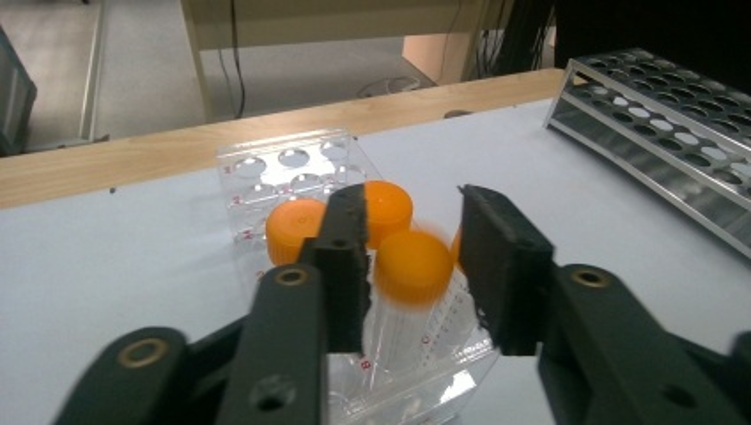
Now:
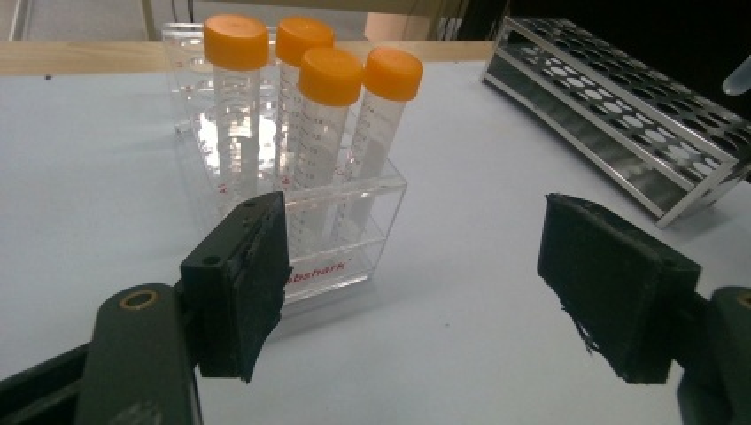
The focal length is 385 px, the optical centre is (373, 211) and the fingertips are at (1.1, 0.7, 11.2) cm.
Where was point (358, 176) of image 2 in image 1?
[445, 342]
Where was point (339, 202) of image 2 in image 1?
[424, 389]
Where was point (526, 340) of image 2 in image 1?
out of view
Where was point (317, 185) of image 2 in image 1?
[400, 366]
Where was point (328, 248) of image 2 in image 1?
[413, 415]
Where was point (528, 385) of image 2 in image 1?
out of view
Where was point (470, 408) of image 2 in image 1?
out of view
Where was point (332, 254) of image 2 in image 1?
[418, 416]
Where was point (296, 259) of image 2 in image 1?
out of view
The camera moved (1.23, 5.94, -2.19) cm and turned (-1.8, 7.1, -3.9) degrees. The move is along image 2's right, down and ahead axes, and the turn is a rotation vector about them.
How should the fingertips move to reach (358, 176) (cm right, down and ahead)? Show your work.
Match in image 1: (445, 342)
Lens distortion: small
With the camera's turn undone = (445, 342) rotated by (1.8, -7.1, 3.9) degrees = (388, 330)
Disparity in y = 330 − 176 = 154 px
Pixels from centre = 330 − 211 = 119 px
Depth = (focal length × move down − pixels from centre × move ahead) ÷ disparity = (385 × 5.94 − 119 × (-2.19)) ÷ 154 = (2286.9 − (-260.61)) ÷ 154 = 2547.51 ÷ 154 = 16.5 cm
Right of the camera = (x − centre x) × depth ÷ focal length = (358 − 373) × 16.5 ÷ 385 = -0.6 cm
Down from the camera = (y − centre y) × depth ÷ focal length = (176 − 211) × 16.5 ÷ 385 = -1.5 cm
From the fingertips = (right, down, depth) − fingertips = (-0.6, -1.5, 16.5) − (1.1, 0.7, 11.2) = (-1.7, -2.2, 5.3) cm
Between the fingers? no
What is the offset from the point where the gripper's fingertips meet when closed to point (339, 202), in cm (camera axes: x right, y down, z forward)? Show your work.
Match in image 1: (424, 389)
Lens distortion: small
With the camera's turn undone = (424, 389) rotated by (1.8, -7.1, 3.9) degrees = (364, 375)
Disparity in y = 375 − 202 = 173 px
Pixels from centre = 375 − 211 = 164 px
Depth = (focal length × move down − pixels from centre × move ahead) ÷ disparity = (385 × 5.94 − 164 × (-2.19)) ÷ 173 = (2286.9 − (-359.16)) ÷ 173 = 2646.06 ÷ 173 = 15.3 cm
Right of the camera = (x − centre x) × depth ÷ focal length = (339 − 373) × 15.3 ÷ 385 = -1.4 cm
Down from the camera = (y − centre y) × depth ÷ focal length = (202 − 211) × 15.3 ÷ 385 = -0.4 cm
From the fingertips = (right, down, depth) − fingertips = (-1.4, -0.4, 15.3) − (1.1, 0.7, 11.2) = (-2.5, -1.1, 4.1) cm
Between the fingers? no
